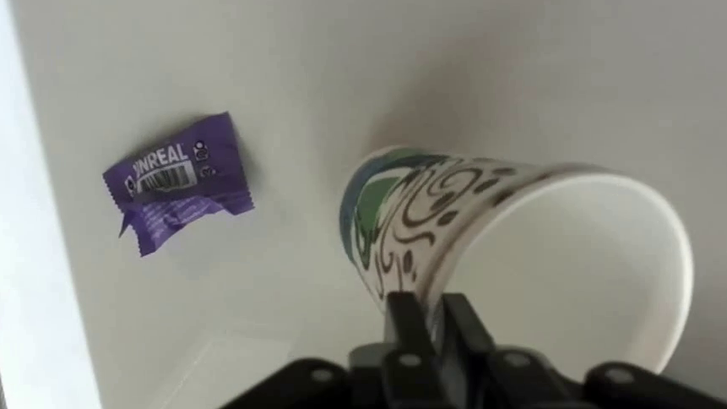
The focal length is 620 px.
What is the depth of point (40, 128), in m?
0.315
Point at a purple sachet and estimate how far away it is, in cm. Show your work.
Pixel: (174, 182)
Opposite edges: (121, 210), (239, 158)
Span in the image = √((239 − 121)² + (210 − 158)²) = 129 px
True span ≈ 6.5 cm
Distance from the camera = focal length × true span ÷ span in the image = 620 × 6.5 ÷ 129 = 31.2 cm
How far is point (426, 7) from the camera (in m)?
0.266
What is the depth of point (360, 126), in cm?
28.8
